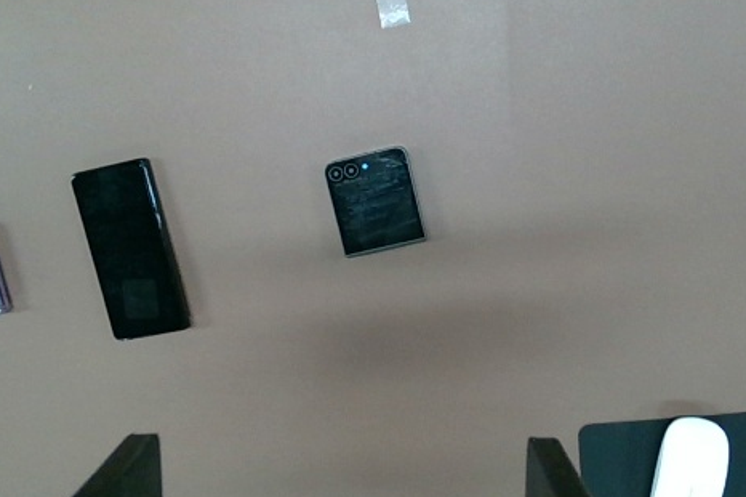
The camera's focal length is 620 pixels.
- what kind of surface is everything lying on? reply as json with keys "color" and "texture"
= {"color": "beige-brown", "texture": "plain and smooth-looking"}
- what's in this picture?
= a top-down view of a black phone-like slab, a squarish dark device with two camera lenses, and a white mouse on a dark pad, with dark gripper tips at the bottom edge.
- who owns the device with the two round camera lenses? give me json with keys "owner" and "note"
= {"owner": null, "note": "can't tell who owns it from the photo"}
- Give the lateral move that would center the gripper on the long slim black slab at column 132, row 246. Use mm. Just the number. Count left as positive.
= 217
- What's the along-axis gap between the gripper tips and the long slim black slab at column 132, row 246? Use mm. Just the number.
= 392
